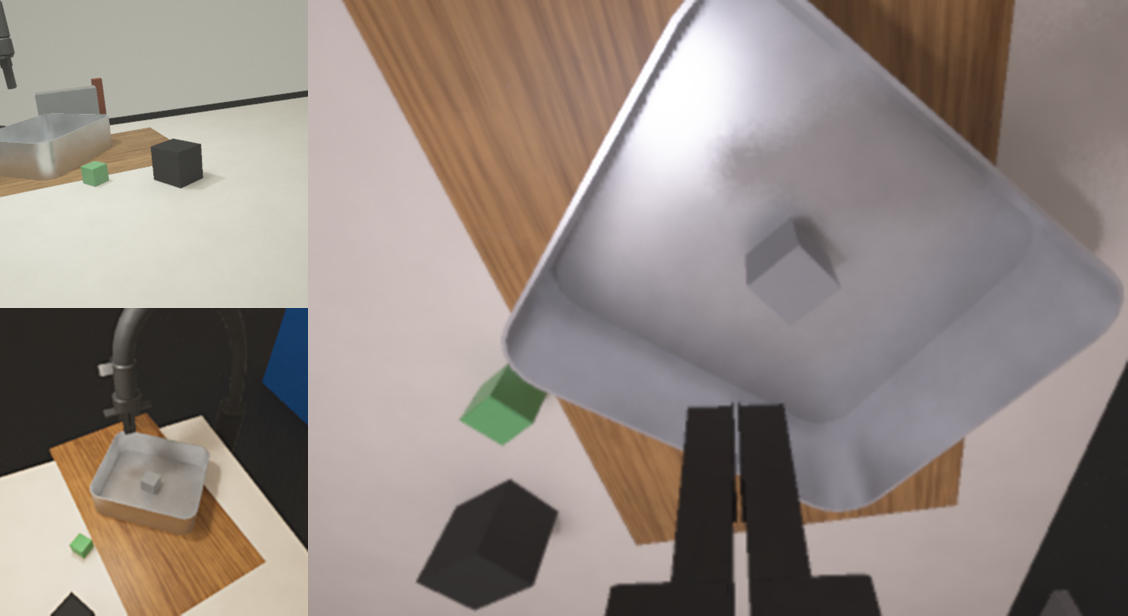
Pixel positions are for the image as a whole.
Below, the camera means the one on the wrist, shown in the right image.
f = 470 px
<question>So which is further, the cube at pixel 504,406 or the spot at pixel 827,206?
Options: the cube at pixel 504,406 | the spot at pixel 827,206</question>
<answer>the cube at pixel 504,406</answer>
<question>Estimate how far from the lens the spot at pixel 1057,13 is.
Options: 45.9 cm | 23.2 cm | 11.7 cm</question>
<answer>23.2 cm</answer>
<question>Say the depth of the box at pixel 490,547.
Options: 9.7 cm | 84.1 cm | 19.9 cm | 40.9 cm</question>
<answer>40.9 cm</answer>
<question>Is it the spot at pixel 835,400 or the block at pixel 790,272 that's closer to the camera?
Options: the block at pixel 790,272 | the spot at pixel 835,400</question>
<answer>the block at pixel 790,272</answer>
<question>How much more depth does the spot at pixel 847,515 have than the bin at pixel 867,198?
Options: 13.3 cm | 6.2 cm | 9.1 cm | 19.5 cm</question>
<answer>19.5 cm</answer>
<question>From the cube at pixel 504,406, how far is the block at pixel 790,272?
Options: 35.8 cm | 23.0 cm</question>
<answer>23.0 cm</answer>
